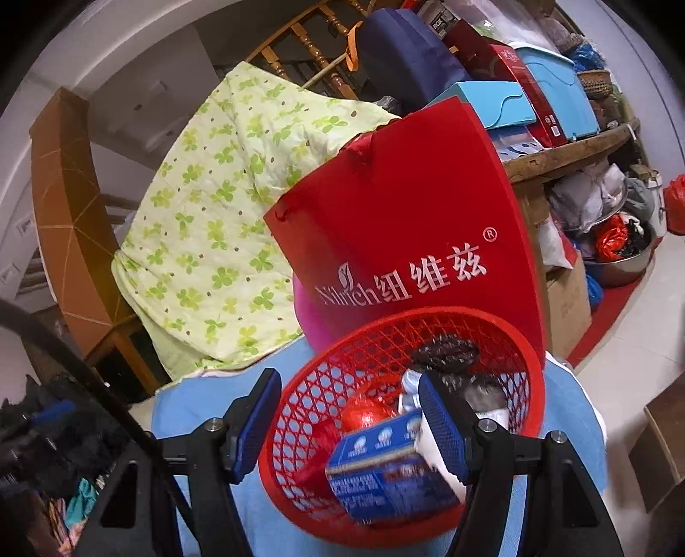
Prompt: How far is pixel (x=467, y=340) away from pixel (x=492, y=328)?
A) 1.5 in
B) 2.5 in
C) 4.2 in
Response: A) 1.5 in

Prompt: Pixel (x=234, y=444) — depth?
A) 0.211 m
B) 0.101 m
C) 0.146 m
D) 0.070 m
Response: D) 0.070 m

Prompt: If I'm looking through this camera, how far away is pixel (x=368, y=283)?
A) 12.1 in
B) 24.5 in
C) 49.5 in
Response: A) 12.1 in

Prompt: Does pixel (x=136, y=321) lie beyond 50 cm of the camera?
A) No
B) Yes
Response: B) Yes

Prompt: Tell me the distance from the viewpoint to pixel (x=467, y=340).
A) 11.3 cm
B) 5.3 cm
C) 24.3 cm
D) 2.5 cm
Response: C) 24.3 cm

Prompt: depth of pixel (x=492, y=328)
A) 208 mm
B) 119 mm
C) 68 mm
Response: A) 208 mm

